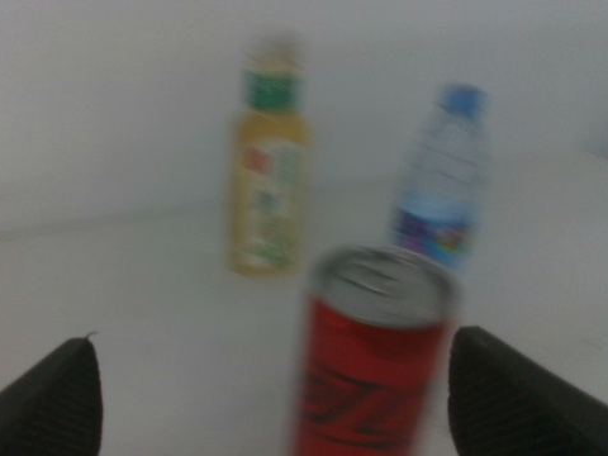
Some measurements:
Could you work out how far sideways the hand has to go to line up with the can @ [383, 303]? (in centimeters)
right by 4.0
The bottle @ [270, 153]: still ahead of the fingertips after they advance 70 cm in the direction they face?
No.
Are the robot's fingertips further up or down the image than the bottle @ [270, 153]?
Down.
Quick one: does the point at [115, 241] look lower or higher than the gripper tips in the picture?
Higher.
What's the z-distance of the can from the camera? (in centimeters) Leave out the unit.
20.1
